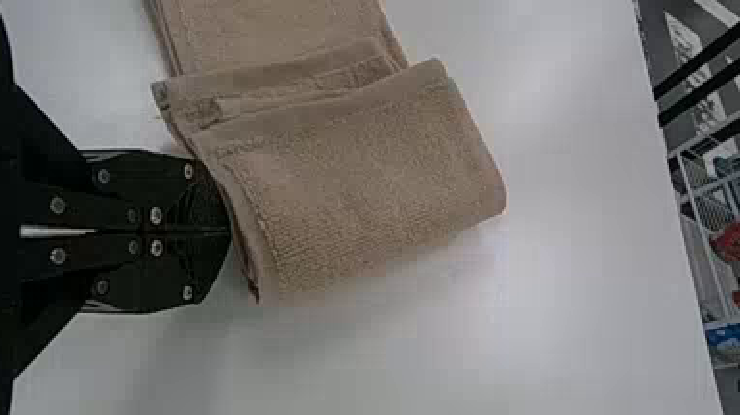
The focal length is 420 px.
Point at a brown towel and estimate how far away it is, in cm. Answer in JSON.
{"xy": [220, 33], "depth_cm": 28.1}
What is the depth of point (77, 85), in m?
0.233
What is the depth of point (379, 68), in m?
0.311
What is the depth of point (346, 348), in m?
0.224
